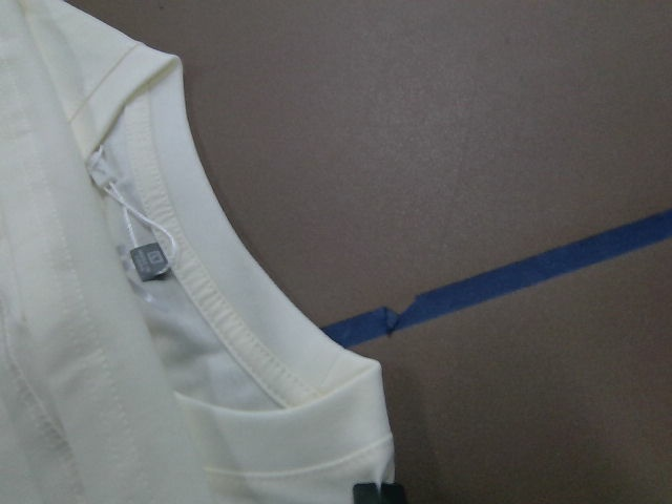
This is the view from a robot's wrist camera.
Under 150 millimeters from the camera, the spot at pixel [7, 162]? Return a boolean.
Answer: false
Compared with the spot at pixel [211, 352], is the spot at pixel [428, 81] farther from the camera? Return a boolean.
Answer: true
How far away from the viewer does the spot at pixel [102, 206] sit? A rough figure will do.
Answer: 206 millimeters
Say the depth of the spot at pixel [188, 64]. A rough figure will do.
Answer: 229 millimeters
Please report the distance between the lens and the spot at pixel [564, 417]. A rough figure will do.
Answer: 159 millimeters
